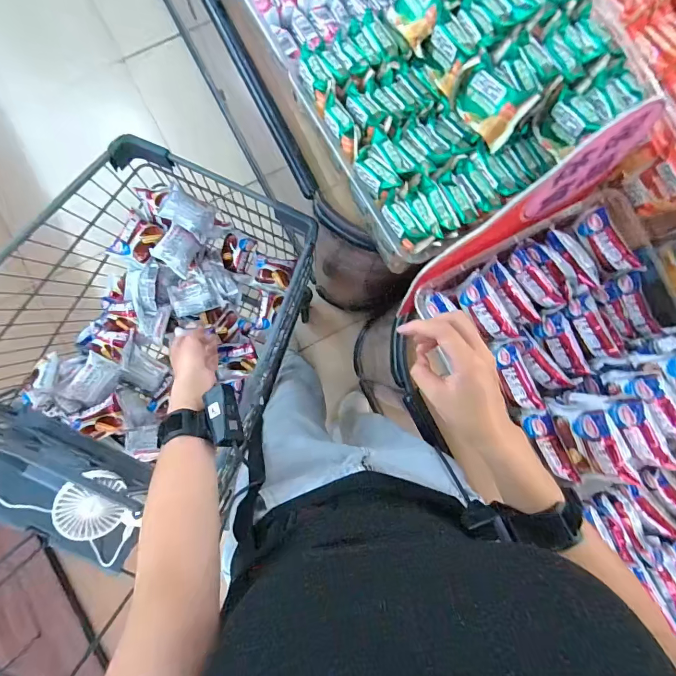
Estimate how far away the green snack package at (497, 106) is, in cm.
41.0
